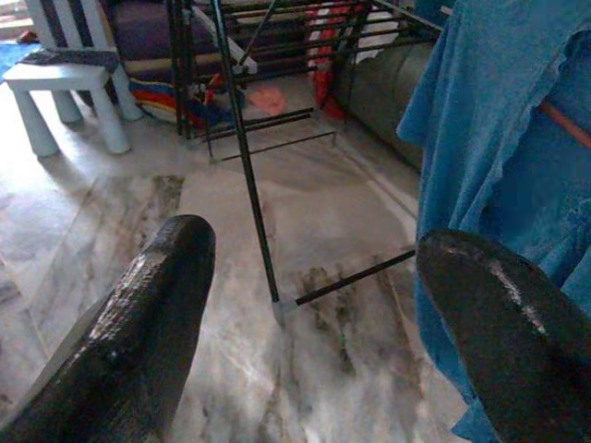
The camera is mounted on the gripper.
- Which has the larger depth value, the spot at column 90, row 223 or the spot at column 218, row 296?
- The spot at column 90, row 223
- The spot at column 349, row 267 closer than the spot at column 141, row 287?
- No
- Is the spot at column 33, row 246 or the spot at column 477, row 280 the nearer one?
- The spot at column 477, row 280
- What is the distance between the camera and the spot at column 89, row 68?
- 118.5 centimeters
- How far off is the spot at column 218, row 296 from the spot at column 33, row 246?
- 53.4 centimeters
